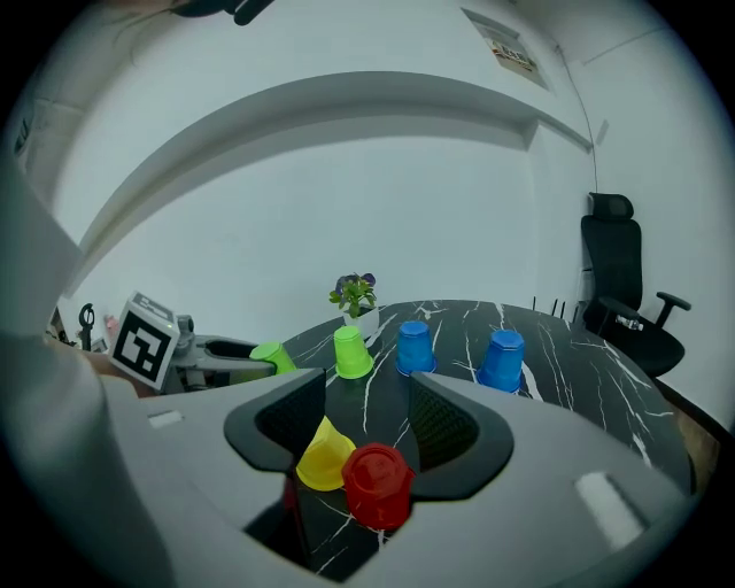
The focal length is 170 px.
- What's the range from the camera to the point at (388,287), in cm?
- 63.4 cm or so.
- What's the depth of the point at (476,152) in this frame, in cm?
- Roughly 53.4 cm.
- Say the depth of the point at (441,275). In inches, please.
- Close to 25.4 in.
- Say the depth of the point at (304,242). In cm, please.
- Roughly 57.0 cm from the viewpoint.
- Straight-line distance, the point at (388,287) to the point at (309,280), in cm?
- About 28.9 cm, straight-line.
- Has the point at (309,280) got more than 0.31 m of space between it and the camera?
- yes
